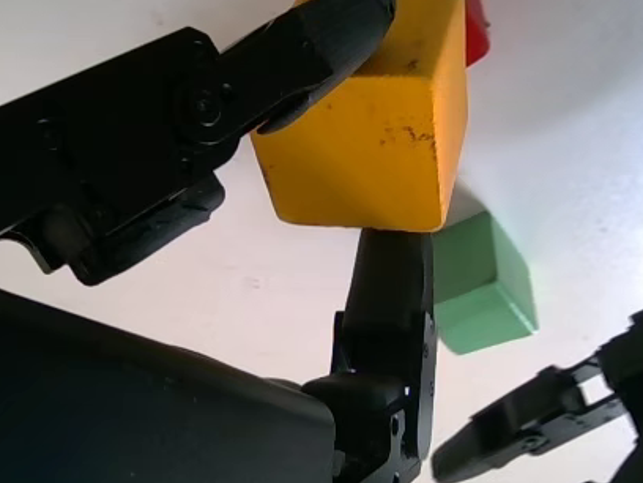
Input: Estimate the distance between the camera and point <174, 100>. Measure in cm. Just the number.
Output: 9.0
Input: How much more distant from the viewpoint is point <243, 336> than point <155, 16>? Measure in cm. Just the number.
Output: 15.6
Input: What's the range from the camera to point <256, 179>? Measure in cm. Just the number.
Output: 31.8
Input: What's the distance to point <590, 125> from the camera position? Measure in cm. Just the number.
Output: 28.0
Input: Point <460, 171> to point <155, 16>, how far? Measure in cm. Just the number.
Output: 15.7
Input: Tell me if point <189, 281> is farther away than point <460, 171>.
Output: yes
